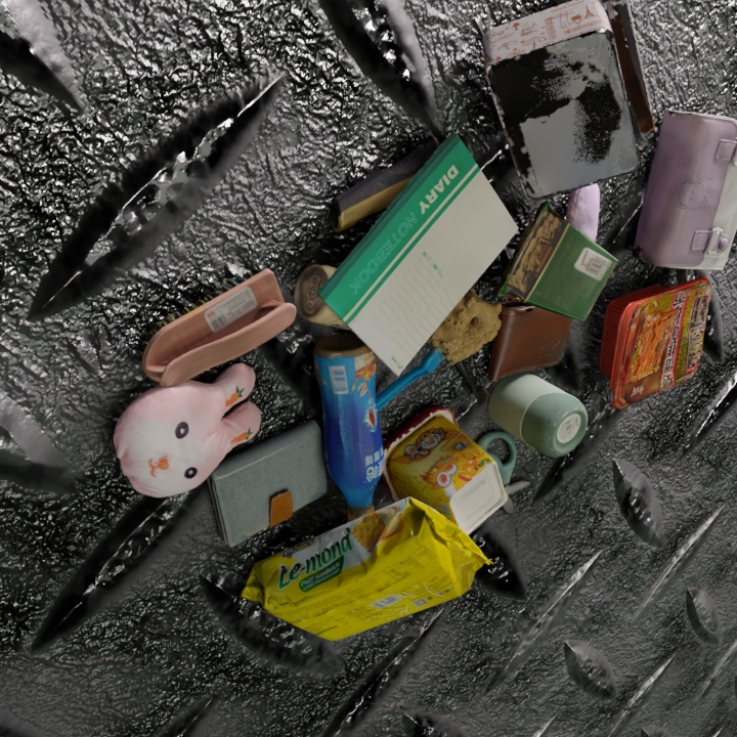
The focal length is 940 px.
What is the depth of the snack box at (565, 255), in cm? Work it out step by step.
Opposite edges: (555, 212), (505, 301)
Physical size parallel to the image plane ≈ 11.6 cm
Size in the image = √((555 − 505)² + (301 − 212)²) = 102 px
Distance = focal length × physical size ÷ size in the image = 940 × 11.6 ÷ 102 = 106.9 cm
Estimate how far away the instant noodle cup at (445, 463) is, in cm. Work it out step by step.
Opposite edges: (398, 430), (484, 521)
Physical size parallel to the image plane ≈ 14.9 cm
Size in the image = √((484 − 398)² + (521 − 430)²) = 125 px
Distance = focal length × physical size ÷ size in the image = 940 × 14.9 ÷ 125 = 112.0 cm
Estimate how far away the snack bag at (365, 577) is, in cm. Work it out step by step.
Opposite edges: (270, 614), (464, 532)
Physical size parallel to the image plane ≈ 23.8 cm
Size in the image = √((464 − 270)² + (614 − 532)²) = 211 px
Distance = focal length × physical size ÷ size in the image = 940 × 23.8 ÷ 211 = 106.0 cm
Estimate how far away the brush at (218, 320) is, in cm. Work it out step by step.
Opposite edges: (144, 374), (283, 296)
Physical size parallel to the image plane ≈ 14.6 cm
Size in the image = √((283 − 144)² + (374 − 296)²) = 159 px
Distance = focal length × physical size ÷ size in the image = 940 × 14.6 ÷ 159 = 86.3 cm
